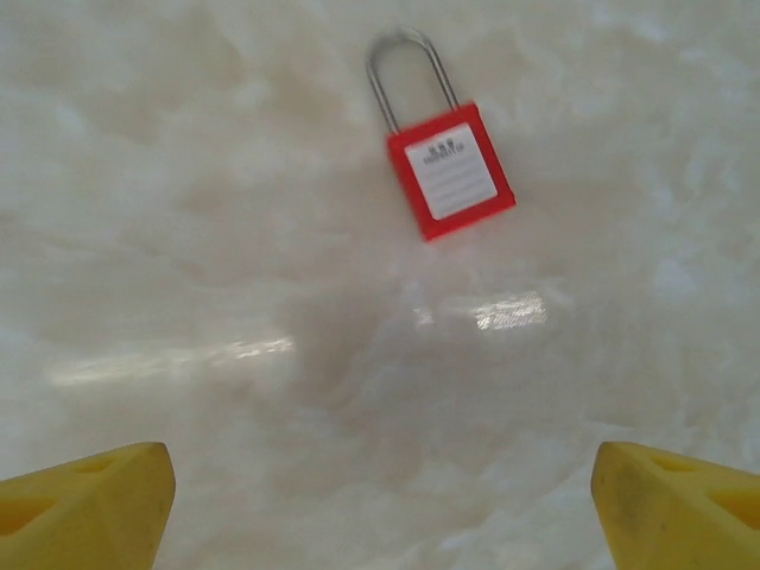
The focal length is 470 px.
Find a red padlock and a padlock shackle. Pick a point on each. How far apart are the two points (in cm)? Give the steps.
Red padlock: at (444, 159), depth ≈ 18.4 cm
Padlock shackle: at (405, 35), depth ≈ 20.2 cm
Gap across the image ≈ 6.2 cm
Depth gap = 20.2 - 18.4 = 1.8 cm
Distance = sqrt(gap across the image^2 + depth gap^2) = sqrt(6.2^2 + 1.8^2) = 6.5 cm
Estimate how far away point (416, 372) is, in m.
0.21
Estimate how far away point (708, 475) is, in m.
0.07
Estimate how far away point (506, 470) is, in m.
0.21
